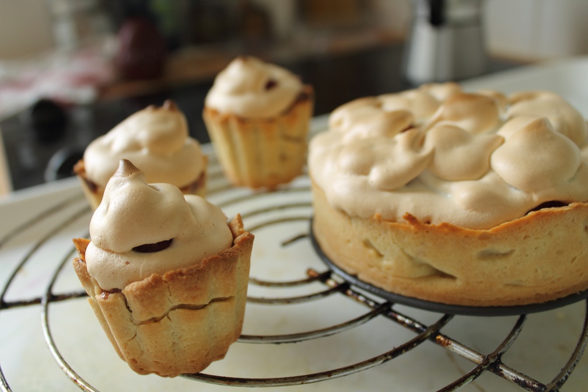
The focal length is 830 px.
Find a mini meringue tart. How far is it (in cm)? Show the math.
Position in the image: (164, 275)
Edges: (121, 161), (202, 370)
Size in the image = √((202 − 121)² + (370 − 161)²) = 224 px
Actual size ≈ 8.8 cm
Depth = focal length × actual size ÷ size in the image = 830 × 8.8 ÷ 224 = 32.6 cm
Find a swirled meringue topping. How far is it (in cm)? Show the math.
Position in the image: (150, 230)
Edges: (90, 238), (226, 219)
Size in the image = √((226 − 90)² + (238 − 219)²) = 137 px
Actual size ≈ 5.3 cm
Depth = focal length × actual size ÷ size in the image = 830 × 5.3 ÷ 137 = 32.1 cm
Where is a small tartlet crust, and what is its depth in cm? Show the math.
Position in the image: (175, 310)
Edges: (104, 331), (245, 289)
Size in the image = √((245 − 104)² + (331 − 289)²) = 147 px
Actual size ≈ 5.9 cm
Depth = focal length × actual size ÷ size in the image = 830 × 5.9 ÷ 147 = 33.3 cm
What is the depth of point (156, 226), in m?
0.320
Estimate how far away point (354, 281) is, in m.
0.385
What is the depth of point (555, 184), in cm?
34.5
